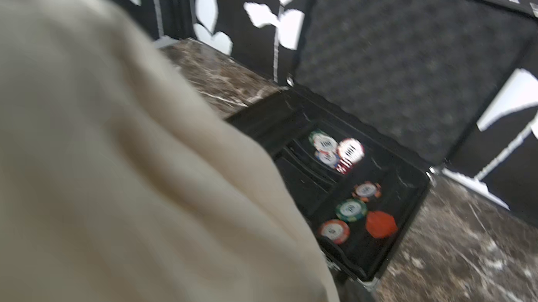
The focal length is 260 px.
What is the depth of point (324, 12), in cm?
41.8
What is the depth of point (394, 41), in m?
0.364
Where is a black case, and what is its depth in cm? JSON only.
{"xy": [410, 50], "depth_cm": 35.5}
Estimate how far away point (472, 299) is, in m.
0.300
